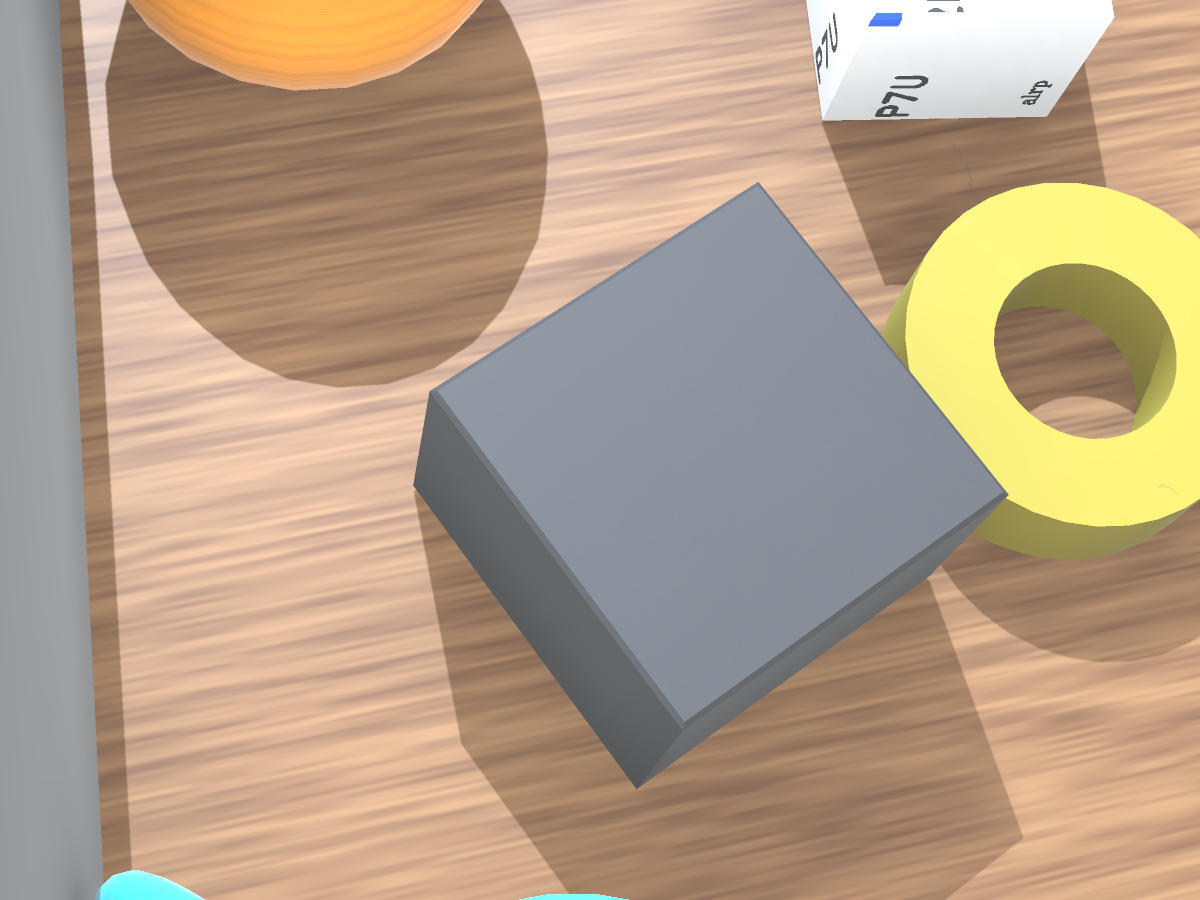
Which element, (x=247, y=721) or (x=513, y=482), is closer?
(x=513, y=482)

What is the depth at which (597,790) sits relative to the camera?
14.14 inches

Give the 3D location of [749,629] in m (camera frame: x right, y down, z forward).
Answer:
(0.022, 0.026, 0.324)

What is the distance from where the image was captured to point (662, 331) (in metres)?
0.337

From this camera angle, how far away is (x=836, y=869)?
360mm

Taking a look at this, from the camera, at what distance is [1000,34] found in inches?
14.97

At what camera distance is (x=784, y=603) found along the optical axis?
1.068 feet

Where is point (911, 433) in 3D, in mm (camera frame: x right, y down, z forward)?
(47, -2, 337)

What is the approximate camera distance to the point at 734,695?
32.4 cm

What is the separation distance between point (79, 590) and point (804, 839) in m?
0.122

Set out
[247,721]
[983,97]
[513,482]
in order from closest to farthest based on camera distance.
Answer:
[513,482]
[247,721]
[983,97]

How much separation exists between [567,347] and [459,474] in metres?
0.027

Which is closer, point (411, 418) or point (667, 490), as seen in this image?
point (667, 490)

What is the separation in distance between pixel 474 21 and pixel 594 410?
10.3 centimetres

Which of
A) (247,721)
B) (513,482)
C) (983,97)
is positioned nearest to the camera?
(513,482)

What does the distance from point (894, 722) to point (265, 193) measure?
141mm

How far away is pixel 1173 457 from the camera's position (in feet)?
1.219

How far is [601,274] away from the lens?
39.0 centimetres

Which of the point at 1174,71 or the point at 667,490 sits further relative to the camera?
the point at 1174,71

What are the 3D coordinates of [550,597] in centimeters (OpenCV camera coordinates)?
(-0.8, 2.2, 33.8)

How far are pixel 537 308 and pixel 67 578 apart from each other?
0.345 feet

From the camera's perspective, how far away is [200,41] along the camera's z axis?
0.358 meters

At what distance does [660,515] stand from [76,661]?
8.7 cm
